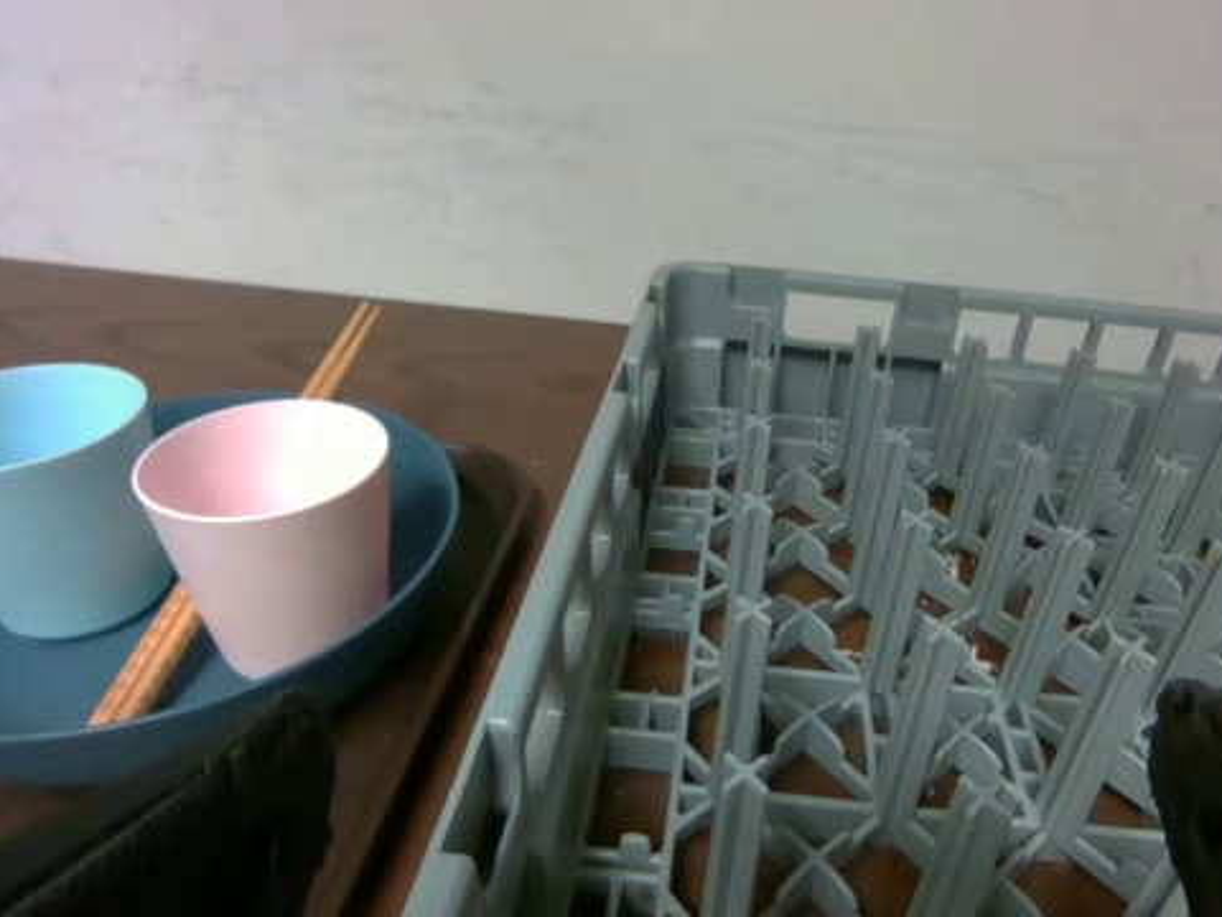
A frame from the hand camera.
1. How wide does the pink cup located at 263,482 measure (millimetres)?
71 millimeters.
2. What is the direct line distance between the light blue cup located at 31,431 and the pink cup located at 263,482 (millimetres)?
94 millimeters.
